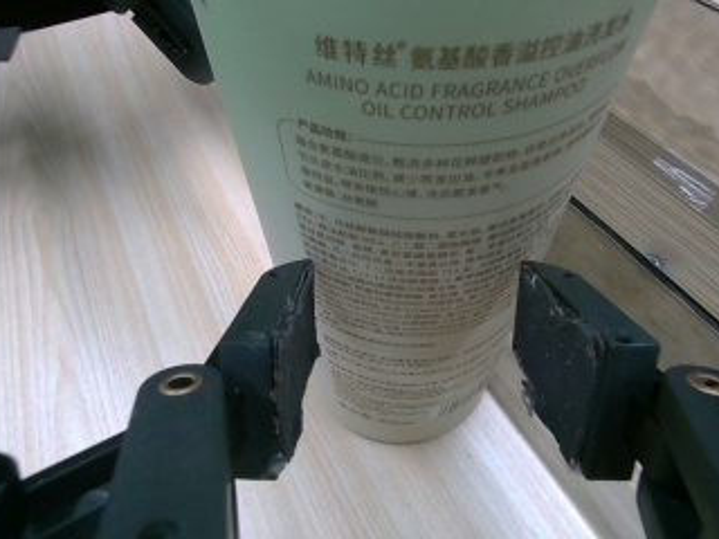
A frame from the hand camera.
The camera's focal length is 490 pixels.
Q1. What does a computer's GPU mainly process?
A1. Graphics and parallel calculations

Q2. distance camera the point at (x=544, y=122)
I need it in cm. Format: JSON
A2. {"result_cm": 8.4}

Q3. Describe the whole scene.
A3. A pale green container printed with Chinese and English text stands on a light wood-grain surface. Dark gripper jaws flank it on the left and right. On the right, past the edge of the surface, there is a brownish area with a dark diagonal line.

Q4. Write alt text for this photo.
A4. Two black gripper jaws sit on either side of a pale green bottle on a light wood-grain surface.

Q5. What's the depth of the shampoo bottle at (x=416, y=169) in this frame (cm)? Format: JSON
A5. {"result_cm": 8.8}

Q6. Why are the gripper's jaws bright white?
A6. They aren't white; the jaws are black, with scuffed and worn inner edges.

